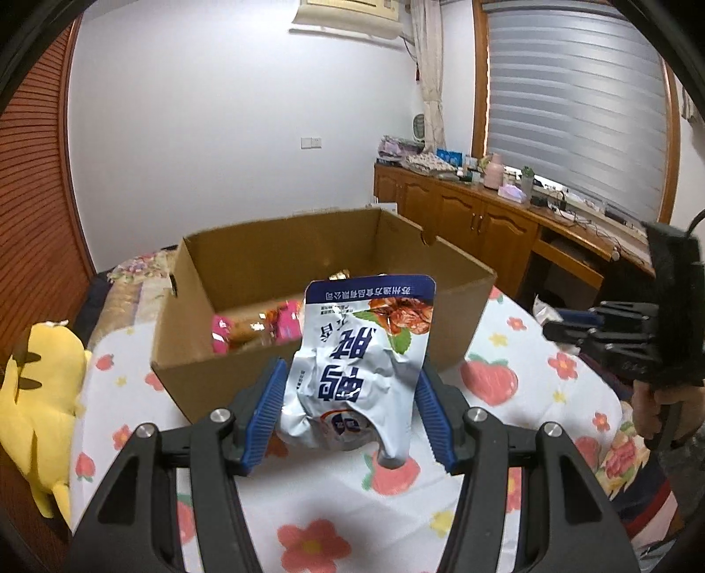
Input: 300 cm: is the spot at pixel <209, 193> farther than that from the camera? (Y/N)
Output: N
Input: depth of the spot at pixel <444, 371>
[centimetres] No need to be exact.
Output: The camera is separated from the spot at pixel <444, 371> by 30 cm.
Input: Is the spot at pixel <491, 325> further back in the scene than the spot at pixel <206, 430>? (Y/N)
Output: Y
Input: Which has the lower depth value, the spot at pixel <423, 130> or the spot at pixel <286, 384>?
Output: In the comparison between the spot at pixel <423, 130> and the spot at pixel <286, 384>, the closer to the camera is the spot at pixel <286, 384>.
